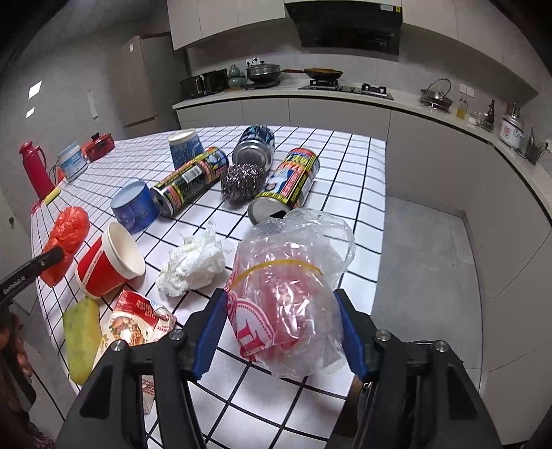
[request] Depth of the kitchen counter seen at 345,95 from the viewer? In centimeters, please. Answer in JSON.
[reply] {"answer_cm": 116.2}
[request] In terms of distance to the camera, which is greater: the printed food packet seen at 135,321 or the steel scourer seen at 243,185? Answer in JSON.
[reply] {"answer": "steel scourer"}
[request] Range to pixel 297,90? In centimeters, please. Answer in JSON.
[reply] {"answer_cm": 127.6}
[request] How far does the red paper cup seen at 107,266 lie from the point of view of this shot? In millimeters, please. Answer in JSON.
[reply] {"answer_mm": 164}
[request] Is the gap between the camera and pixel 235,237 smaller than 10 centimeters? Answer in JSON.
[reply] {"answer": false}
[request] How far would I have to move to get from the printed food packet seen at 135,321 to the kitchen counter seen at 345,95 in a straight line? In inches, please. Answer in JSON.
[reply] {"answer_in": 62.2}
